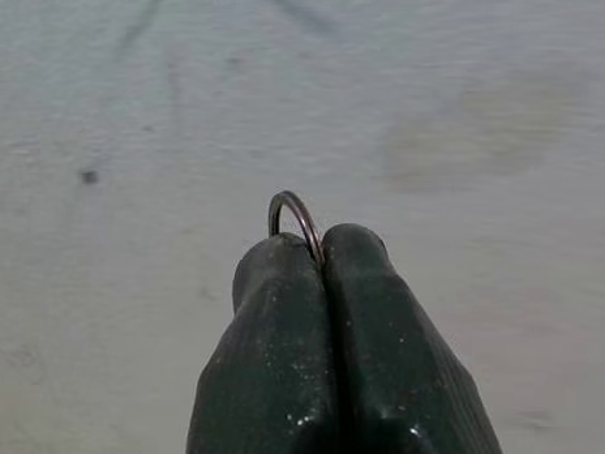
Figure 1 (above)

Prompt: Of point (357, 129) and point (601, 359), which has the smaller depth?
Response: That's point (357, 129).

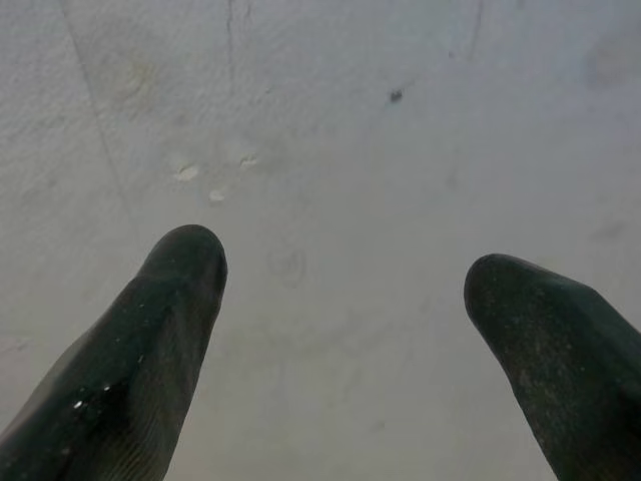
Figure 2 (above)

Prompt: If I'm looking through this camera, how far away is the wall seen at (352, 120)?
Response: Looks like 0.26 m.

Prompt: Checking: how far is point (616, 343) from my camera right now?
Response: Close to 0.06 m.

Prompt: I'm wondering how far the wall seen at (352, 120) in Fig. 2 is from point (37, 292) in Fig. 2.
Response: Somewhere around 0.25 m.

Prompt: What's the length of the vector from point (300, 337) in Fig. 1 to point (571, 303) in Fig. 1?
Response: Looks like 0.21 m.

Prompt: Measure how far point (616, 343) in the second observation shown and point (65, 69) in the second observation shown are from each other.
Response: It comes to 0.27 m.

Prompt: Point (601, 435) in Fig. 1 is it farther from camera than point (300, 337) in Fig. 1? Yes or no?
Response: Yes.

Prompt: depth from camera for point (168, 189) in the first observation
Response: It's 0.24 m away.

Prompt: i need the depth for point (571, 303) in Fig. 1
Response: Roughly 0.24 m.

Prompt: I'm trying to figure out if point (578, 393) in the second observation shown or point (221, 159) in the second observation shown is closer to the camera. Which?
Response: I'd say point (578, 393) in the second observation shown.

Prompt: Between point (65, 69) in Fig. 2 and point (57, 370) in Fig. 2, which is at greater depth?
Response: It would be point (65, 69) in Fig. 2.

